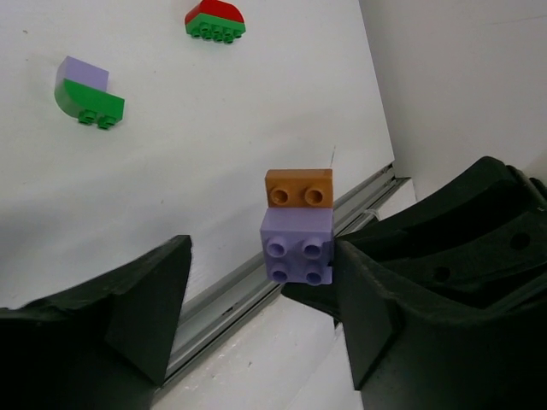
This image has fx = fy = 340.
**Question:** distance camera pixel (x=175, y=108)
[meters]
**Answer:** 0.362m.

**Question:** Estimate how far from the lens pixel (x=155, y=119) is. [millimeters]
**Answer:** Around 345mm.

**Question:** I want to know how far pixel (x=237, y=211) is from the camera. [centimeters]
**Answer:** That's 41.6cm.

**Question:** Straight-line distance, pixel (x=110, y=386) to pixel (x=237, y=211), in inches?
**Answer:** That's roughly 13.4in.

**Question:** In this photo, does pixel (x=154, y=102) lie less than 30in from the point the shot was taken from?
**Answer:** yes

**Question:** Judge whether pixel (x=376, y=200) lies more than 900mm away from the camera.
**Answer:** no

